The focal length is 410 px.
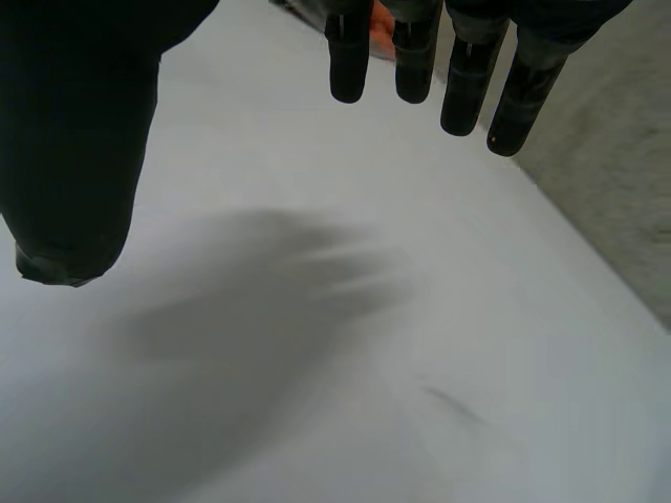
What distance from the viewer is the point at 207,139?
24.3 centimetres

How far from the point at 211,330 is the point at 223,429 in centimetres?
3.9

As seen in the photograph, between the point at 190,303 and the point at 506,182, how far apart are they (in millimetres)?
492

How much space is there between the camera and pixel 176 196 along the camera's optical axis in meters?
0.202

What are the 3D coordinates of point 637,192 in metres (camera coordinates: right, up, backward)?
(0.421, 0.077, -0.563)

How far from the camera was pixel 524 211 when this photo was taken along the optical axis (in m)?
0.515

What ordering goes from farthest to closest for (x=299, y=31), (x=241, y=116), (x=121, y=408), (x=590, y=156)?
(x=590, y=156), (x=299, y=31), (x=241, y=116), (x=121, y=408)

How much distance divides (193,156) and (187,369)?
124 millimetres

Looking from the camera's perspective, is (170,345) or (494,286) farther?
(494,286)

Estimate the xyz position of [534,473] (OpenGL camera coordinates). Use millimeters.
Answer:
(109, -122, -221)

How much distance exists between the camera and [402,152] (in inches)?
15.83

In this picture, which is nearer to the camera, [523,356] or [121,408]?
[121,408]

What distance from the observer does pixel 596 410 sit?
0.300 metres

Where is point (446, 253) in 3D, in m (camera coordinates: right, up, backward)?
(0.089, -0.004, -0.321)

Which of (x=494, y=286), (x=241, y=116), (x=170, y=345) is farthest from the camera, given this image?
(x=494, y=286)

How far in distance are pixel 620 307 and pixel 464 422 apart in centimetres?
39.1

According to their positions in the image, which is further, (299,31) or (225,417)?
(299,31)

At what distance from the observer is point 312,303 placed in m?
0.209

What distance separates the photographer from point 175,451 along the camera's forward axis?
13.3 centimetres

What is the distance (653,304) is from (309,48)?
563 millimetres

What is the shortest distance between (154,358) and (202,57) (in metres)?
0.242

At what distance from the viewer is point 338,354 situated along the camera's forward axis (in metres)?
0.198

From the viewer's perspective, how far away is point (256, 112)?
0.296 meters
